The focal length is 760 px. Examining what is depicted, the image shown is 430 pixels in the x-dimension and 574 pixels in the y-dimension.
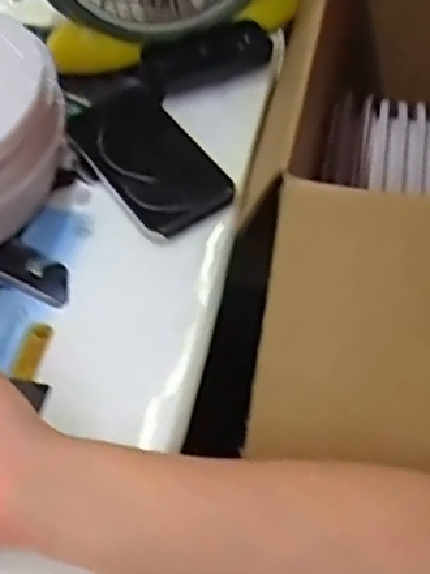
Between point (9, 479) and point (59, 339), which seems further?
point (59, 339)

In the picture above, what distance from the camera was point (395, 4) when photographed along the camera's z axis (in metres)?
1.00

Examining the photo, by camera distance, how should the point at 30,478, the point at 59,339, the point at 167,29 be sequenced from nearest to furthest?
the point at 30,478, the point at 59,339, the point at 167,29

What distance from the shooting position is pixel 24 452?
1.307 ft

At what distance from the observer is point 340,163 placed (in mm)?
900

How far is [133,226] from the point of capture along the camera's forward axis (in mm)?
544

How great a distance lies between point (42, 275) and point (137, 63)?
218mm

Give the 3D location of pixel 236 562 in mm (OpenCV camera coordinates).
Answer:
(11, 139, 401)

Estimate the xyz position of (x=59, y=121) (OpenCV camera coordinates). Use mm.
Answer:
(-116, -124, 562)

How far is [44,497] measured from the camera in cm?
39.0

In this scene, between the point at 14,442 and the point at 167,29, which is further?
the point at 167,29

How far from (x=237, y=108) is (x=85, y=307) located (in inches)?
8.10

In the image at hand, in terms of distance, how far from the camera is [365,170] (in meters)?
0.89

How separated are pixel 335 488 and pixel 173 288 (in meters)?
0.17

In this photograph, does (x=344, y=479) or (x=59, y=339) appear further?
(x=59, y=339)

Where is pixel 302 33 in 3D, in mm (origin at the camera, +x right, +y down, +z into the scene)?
(79, -226, 661)

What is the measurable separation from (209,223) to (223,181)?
1.60 inches

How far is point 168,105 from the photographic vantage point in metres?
0.61

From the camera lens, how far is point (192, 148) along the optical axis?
593mm

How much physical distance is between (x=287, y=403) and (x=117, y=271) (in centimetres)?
14.4

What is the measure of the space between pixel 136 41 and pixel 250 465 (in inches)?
14.74

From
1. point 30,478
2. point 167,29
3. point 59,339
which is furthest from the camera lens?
point 167,29

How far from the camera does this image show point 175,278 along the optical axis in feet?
1.71
